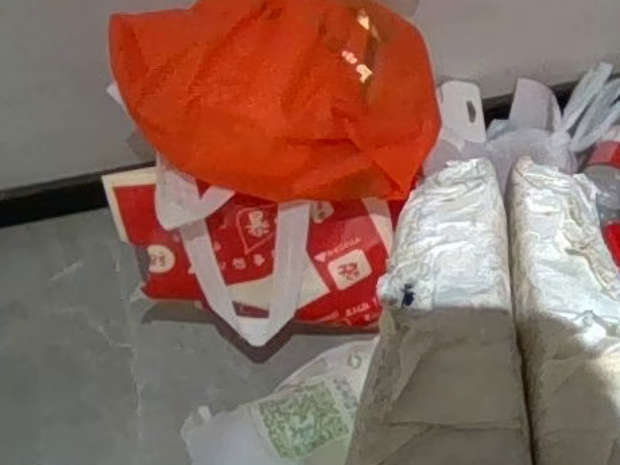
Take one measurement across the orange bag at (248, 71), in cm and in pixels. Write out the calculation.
True size ≈ 23.3 cm
Endpoints: (115, 77), (428, 65)
Size in the image = √((428 - 115)² + (77 - 65)²) = 313 px
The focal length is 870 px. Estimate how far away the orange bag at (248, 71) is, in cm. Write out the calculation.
Distance = focal length × true size / size in the image = 870 × 23.3 / 313 = 64.8 cm
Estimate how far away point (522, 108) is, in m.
0.910
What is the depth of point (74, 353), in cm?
82.1
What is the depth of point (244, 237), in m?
0.662
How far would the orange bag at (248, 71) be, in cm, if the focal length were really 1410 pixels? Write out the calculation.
Distance = focal length × true size / size in the image = 1410 × 23.3 / 313 = 105.0 cm
